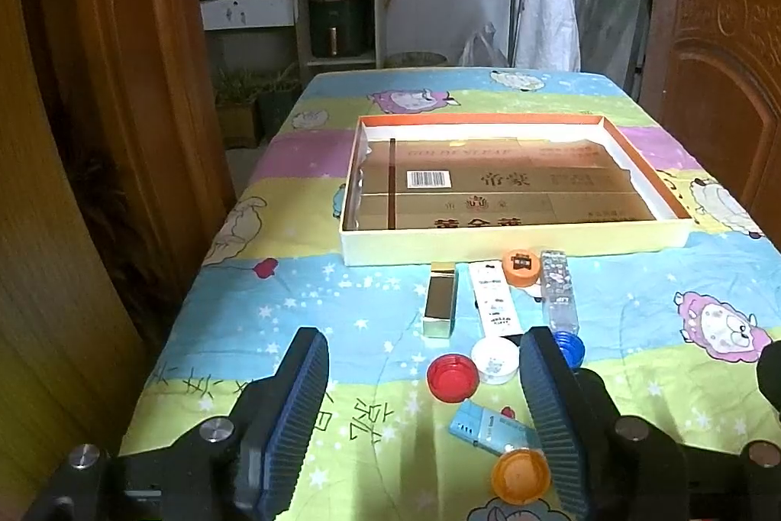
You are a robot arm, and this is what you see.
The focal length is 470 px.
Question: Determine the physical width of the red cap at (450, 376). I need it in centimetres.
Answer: 3.1

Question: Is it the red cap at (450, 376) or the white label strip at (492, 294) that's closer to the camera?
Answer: red cap

